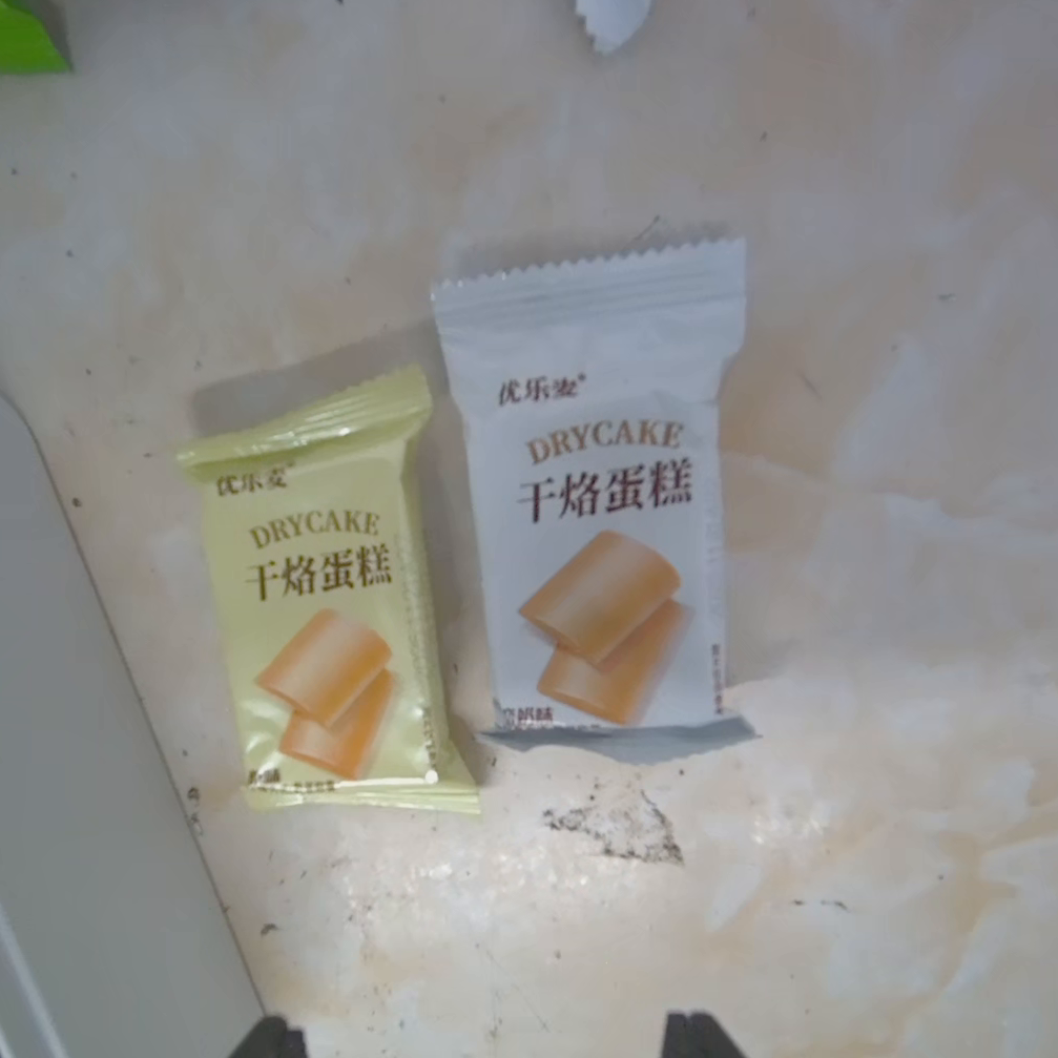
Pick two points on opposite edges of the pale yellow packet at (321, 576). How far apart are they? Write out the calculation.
True size: about 7.4 cm
Edge pixels: (302, 407), (348, 802)
Apparent size = sqrt((348 - 302)^2 + (802 - 407)^2) = 398 px
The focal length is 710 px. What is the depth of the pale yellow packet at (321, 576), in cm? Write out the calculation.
Distance from the camera = focal length * true size / apparent size = 710 * 7.4 / 398 = 13.2 cm
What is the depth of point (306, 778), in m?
0.15
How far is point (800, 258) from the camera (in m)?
0.13
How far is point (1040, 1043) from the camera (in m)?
0.15
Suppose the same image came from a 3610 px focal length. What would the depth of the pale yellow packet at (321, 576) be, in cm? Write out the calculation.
Distance from the camera = focal length * true size / apparent size = 3610 * 7.4 / 398 = 67.1 cm
